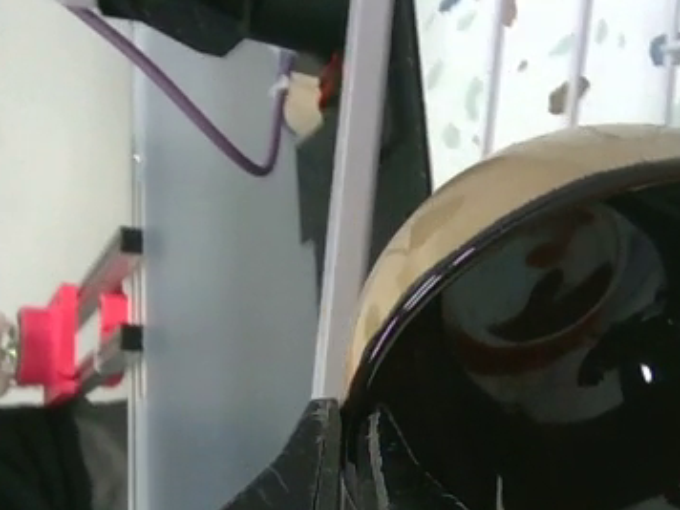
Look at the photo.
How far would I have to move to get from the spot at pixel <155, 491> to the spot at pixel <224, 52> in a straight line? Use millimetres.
464 mm

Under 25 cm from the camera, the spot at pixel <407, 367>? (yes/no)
yes

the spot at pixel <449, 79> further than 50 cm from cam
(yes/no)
no

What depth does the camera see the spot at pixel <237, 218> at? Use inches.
23.0 in

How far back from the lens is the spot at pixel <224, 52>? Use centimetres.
40.6 cm

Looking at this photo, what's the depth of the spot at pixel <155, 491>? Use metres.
0.707 m

